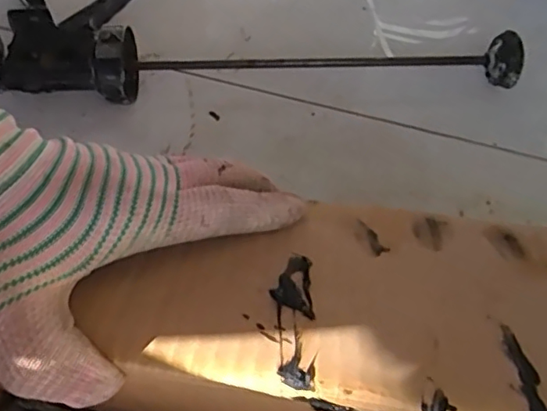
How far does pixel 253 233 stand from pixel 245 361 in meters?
0.08

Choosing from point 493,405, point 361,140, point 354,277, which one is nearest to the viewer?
point 493,405

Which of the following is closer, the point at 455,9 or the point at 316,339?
the point at 316,339

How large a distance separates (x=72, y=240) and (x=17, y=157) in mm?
47

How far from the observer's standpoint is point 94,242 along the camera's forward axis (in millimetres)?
234

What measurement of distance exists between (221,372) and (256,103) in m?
0.33

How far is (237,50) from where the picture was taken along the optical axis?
0.55 metres

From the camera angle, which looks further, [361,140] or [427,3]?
[427,3]

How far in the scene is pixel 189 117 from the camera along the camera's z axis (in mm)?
503

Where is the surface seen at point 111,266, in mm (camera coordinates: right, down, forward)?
(-69, 26, 248)

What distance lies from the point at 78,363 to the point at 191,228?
76mm

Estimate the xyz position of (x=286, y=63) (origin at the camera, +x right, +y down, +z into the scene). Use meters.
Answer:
(0.011, -0.122, 0.495)

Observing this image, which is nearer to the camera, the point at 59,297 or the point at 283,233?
the point at 59,297

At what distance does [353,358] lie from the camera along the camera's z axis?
22.7cm

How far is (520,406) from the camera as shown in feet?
0.71

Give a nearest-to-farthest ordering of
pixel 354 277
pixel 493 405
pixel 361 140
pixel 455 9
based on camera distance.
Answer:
pixel 493 405 < pixel 354 277 < pixel 361 140 < pixel 455 9

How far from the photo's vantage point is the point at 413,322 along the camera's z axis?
0.24 metres

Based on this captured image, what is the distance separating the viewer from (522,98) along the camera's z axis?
0.53 m

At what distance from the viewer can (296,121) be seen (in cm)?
50.4

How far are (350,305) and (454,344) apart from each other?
0.144 ft

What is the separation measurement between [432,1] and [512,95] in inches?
8.58

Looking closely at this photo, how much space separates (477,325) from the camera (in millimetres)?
248

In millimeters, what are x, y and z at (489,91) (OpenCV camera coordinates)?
(197, -103, 530)
